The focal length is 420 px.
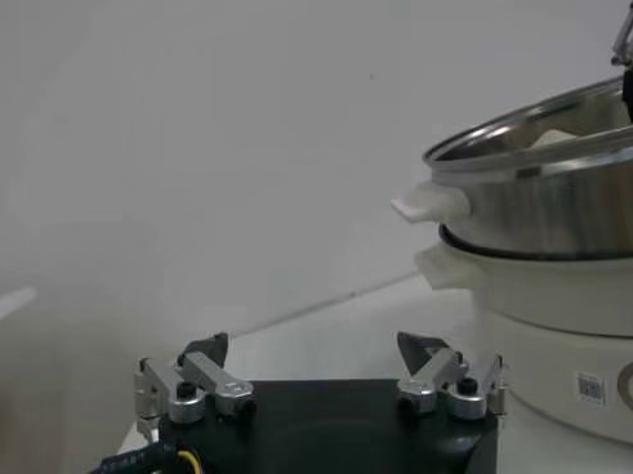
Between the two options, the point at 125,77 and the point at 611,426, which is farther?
the point at 125,77

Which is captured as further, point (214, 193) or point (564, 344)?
point (214, 193)

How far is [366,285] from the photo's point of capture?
0.716 meters

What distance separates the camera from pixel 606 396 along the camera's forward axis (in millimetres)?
281

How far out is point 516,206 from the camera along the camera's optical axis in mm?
278

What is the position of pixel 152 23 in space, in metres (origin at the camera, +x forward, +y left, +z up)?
(0.612, 0.243, 0.315)

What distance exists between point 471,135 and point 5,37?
0.672 m

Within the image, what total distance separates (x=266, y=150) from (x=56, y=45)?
1.147 feet

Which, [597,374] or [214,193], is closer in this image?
[597,374]

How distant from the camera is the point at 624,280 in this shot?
9.82 inches

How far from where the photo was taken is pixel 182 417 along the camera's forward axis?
0.489 ft

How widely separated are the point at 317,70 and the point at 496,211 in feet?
1.422

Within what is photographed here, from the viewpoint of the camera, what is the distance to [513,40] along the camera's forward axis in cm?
64.2

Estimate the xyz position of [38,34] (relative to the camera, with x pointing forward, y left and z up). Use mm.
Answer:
(604, 416, 303)

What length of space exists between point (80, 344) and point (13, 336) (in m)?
0.117

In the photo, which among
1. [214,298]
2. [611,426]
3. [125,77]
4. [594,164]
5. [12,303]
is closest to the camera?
[594,164]

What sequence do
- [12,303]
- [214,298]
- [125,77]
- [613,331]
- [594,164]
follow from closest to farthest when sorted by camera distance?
1. [594,164]
2. [613,331]
3. [12,303]
4. [125,77]
5. [214,298]

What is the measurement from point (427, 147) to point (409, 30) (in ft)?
0.569

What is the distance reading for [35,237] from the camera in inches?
26.19

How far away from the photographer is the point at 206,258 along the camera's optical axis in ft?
2.263

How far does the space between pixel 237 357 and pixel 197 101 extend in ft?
1.294

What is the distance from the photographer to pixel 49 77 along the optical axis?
0.617 metres

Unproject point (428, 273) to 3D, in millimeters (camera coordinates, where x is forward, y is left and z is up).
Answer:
(368, -95, -31)
